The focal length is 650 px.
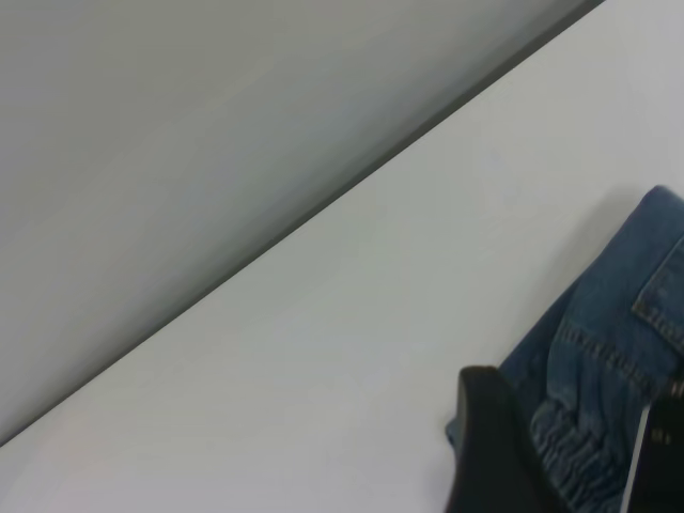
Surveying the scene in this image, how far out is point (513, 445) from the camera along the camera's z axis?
97mm

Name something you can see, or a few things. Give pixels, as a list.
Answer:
- pants [620, 322]

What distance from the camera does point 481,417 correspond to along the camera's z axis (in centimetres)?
10.4

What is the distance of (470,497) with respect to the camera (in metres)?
0.084

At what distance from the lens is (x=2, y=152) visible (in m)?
0.326

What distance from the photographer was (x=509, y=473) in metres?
0.089

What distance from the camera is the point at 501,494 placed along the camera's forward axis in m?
0.084

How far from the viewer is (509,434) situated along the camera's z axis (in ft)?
0.327
